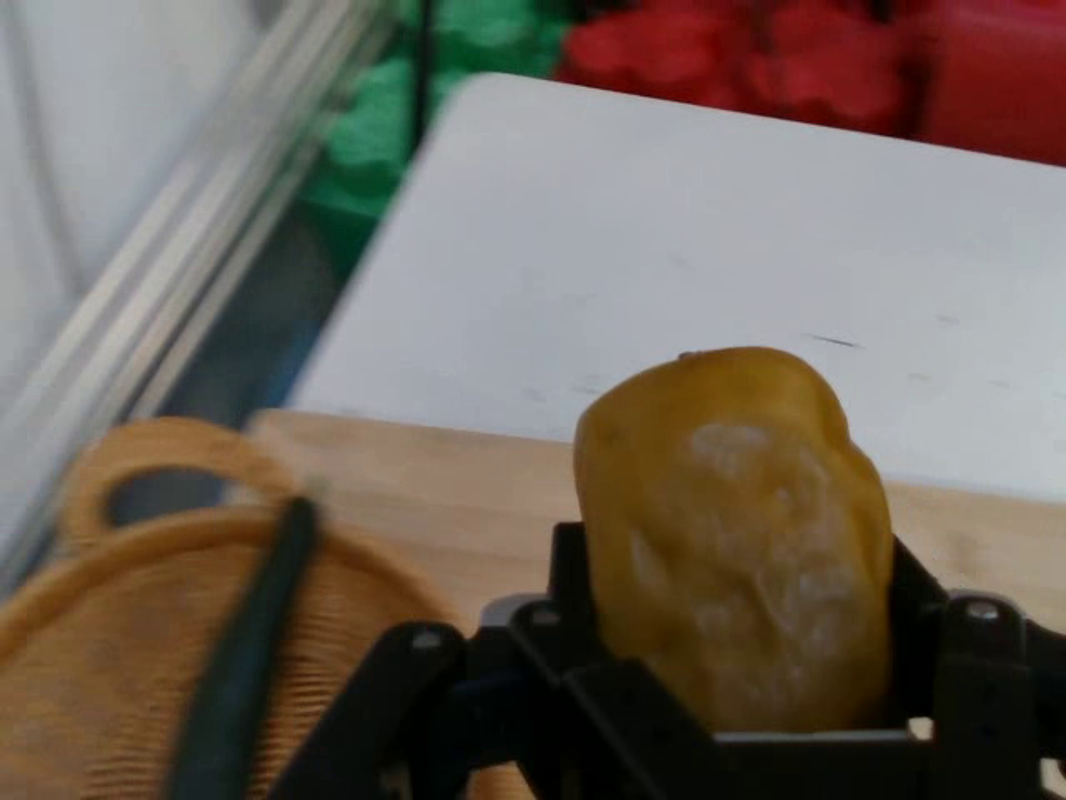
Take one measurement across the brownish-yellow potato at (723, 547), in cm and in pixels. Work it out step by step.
Actual span ~ 4.4 cm
Opposite edges: (589, 569), (889, 522)
Span in pixels = sqrt((889 - 589)**2 + (569 - 522)**2) = 304 px
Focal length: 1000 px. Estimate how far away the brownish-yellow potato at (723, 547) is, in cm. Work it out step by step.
Distance from the camera = focal length * actual span / span in pixels = 1000 * 4.4 / 304 = 14.5 cm
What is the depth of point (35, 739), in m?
0.467
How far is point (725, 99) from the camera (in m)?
0.818
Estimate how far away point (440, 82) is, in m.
0.843
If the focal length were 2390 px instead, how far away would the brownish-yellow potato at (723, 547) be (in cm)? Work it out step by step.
Distance from the camera = focal length * actual span / span in pixels = 2390 * 4.4 / 304 = 34.6 cm
